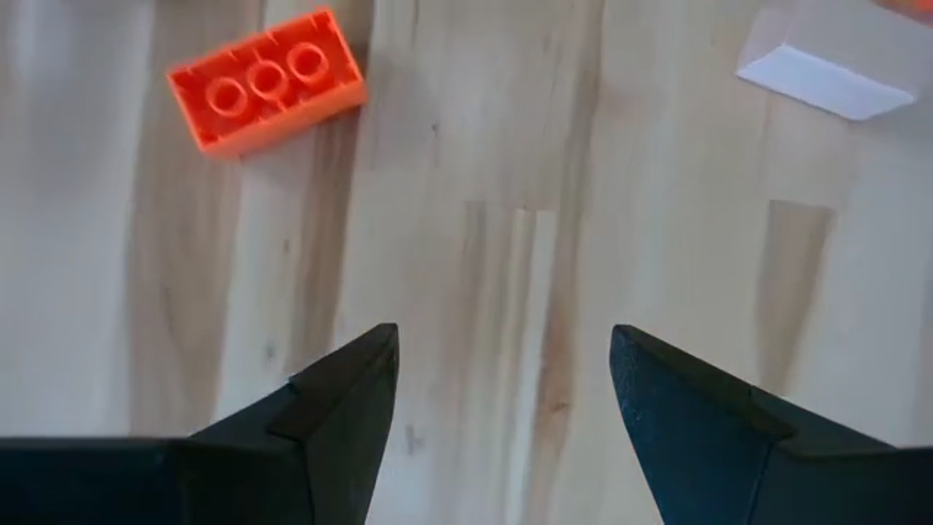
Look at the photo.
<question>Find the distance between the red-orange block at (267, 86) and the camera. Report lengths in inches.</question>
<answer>Approximately 6.9 in</answer>
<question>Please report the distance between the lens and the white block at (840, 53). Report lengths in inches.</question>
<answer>Approximately 7.0 in</answer>
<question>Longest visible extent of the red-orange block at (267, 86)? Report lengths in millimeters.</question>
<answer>Approximately 64 mm</answer>
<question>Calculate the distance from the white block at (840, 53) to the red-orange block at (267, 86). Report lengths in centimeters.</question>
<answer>Approximately 21.8 cm</answer>
